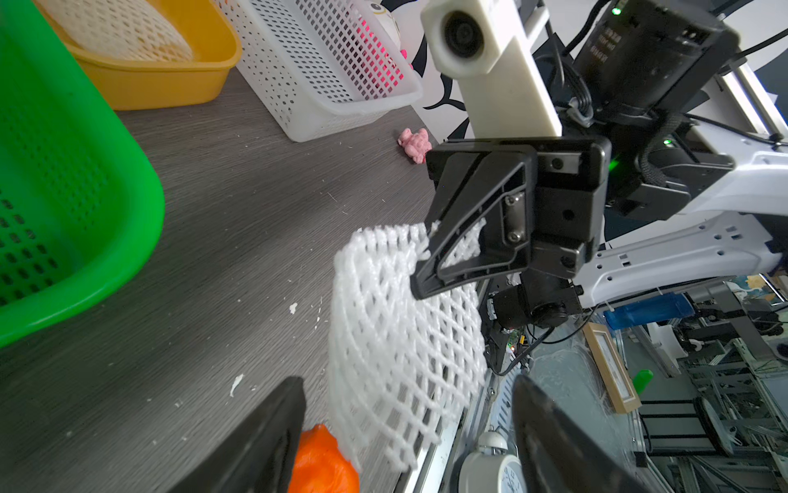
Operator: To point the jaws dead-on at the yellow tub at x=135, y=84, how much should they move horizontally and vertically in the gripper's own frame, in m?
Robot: left by 0.229, then up by 0.091
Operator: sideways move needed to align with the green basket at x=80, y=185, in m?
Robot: left by 0.206
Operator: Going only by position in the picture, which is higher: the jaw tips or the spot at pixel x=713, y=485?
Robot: the jaw tips
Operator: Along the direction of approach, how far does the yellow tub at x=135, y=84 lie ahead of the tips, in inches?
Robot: 8.0
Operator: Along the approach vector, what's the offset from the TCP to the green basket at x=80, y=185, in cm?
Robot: 10.9
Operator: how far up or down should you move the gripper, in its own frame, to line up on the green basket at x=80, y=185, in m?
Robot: up by 0.036
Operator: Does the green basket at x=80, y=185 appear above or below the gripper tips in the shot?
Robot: above
